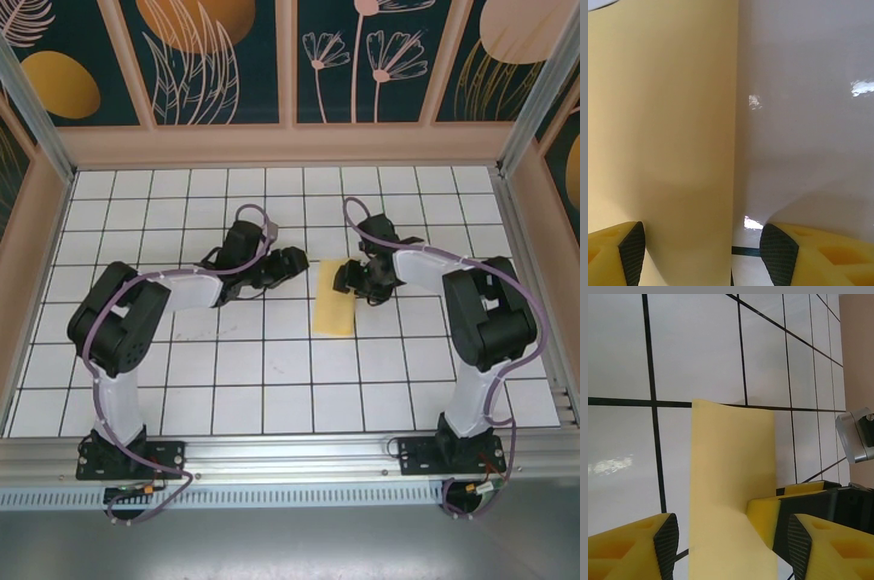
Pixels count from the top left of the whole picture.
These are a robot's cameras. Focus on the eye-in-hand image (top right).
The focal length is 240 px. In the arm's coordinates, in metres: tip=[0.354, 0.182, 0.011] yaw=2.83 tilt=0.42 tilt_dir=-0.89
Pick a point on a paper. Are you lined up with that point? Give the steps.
Paper: at (648, 119)
Going straight down, the gripper lands at: (708, 229)
Offset right in the picture ~ -0.023 m
Offset up in the picture ~ 0.044 m
Picture right, in the arm's axes = (cos(yaw), sin(yaw)) = (cos(2.83), sin(2.83)) = (-0.952, 0.307)
Picture up, in the arm's axes = (-sin(yaw), cos(yaw)) = (-0.307, -0.952)
Move = offset right * picture right + offset up * picture up = -0.023 * (-0.952, 0.307) + 0.044 * (-0.307, -0.952) = (0.008, -0.049) m
New position = tip + move = (0.354, 0.182) + (0.008, -0.049) = (0.362, 0.133) m
Distance to move = sqrt(0.008**2 + (-0.049)**2) = 0.050 m
Lined up (within 0.02 m)? 0.050 >= 0.02, so no
